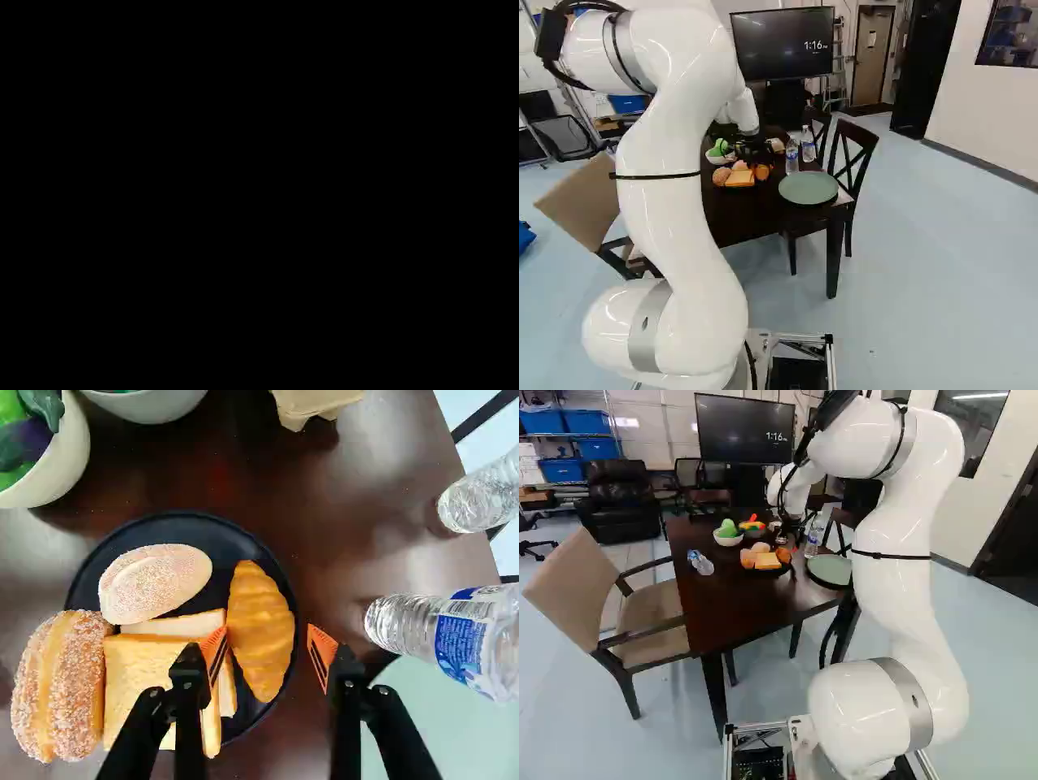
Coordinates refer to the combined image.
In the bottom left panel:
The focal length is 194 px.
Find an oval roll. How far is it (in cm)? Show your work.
Location: (153, 581)
Opposite edges: (140, 547), (166, 612)
Apparent size = sqrt((166 - 140)^2 + (612 - 547)^2) = 70 px
Physical size ≈ 6.3 cm
Depth = focal length * physical size / apparent size = 194 * 6.3 / 70 = 17.5 cm
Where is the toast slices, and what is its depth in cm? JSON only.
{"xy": [145, 666], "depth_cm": 18.0}
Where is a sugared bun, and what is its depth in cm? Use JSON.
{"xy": [61, 683], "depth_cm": 15.1}
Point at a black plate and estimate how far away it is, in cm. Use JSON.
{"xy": [182, 520], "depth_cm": 21.2}
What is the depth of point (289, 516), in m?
0.225
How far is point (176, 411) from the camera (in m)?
0.199
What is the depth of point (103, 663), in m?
0.177
